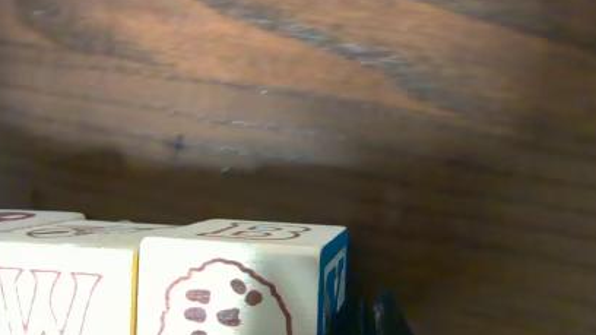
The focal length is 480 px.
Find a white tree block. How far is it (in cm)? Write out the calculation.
Pixel: (241, 278)
Endpoints: (138, 320), (325, 323)
Apparent size = √((325 - 138)² + (323 - 320)²) = 187 px
Actual size ≈ 3.0 cm
Distance = focal length × actual size / apparent size = 480 × 3.0 / 187 = 7.7 cm
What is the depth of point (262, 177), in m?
0.105
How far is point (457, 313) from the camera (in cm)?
9.9
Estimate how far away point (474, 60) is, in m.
0.100
